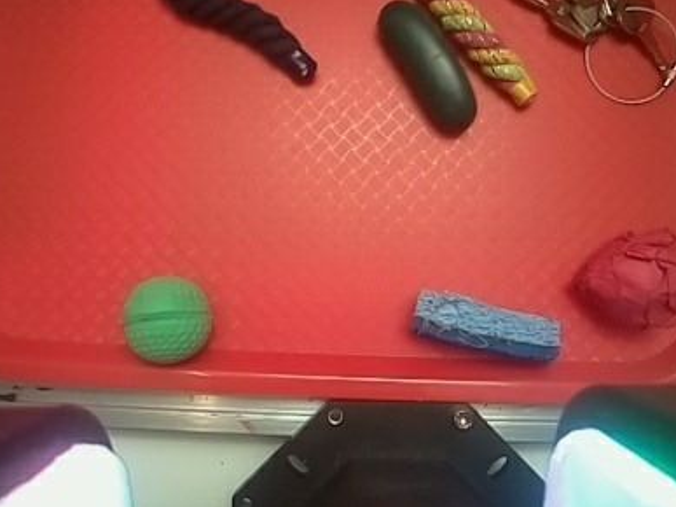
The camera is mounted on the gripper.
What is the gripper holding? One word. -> Nothing
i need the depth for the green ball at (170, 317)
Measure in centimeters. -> Roughly 25.0cm.
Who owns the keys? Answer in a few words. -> Can't tell from the photo.
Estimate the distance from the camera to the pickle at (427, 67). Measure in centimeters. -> Depth: 27.3cm.
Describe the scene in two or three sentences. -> A red textured tray holds several small items, including a green ball, a blue block, a crumpled red ball and a dark green oblong object. Near the top are a dark twisted piece, a multicoloured striped twisted piece and some keys with a wire ring. Parts of the gripper show along the bottom edge.
